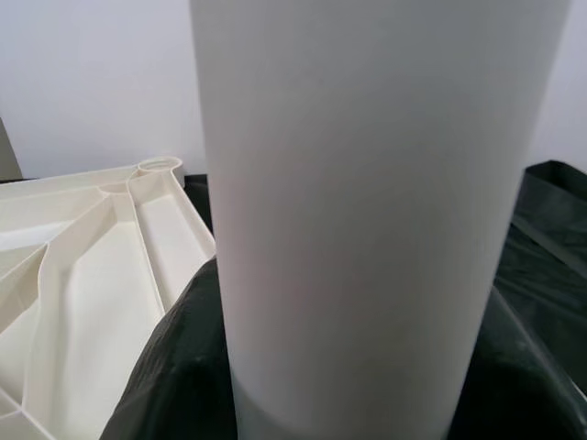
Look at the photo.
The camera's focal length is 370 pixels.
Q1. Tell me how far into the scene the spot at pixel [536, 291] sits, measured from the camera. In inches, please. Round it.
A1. The spot at pixel [536, 291] appears at a camera distance of 12 in.

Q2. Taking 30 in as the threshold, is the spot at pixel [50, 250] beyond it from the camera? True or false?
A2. False.

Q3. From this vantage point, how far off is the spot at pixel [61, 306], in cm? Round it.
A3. The spot at pixel [61, 306] sits 25 cm from the camera.

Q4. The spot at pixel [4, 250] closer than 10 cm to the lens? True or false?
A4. False.

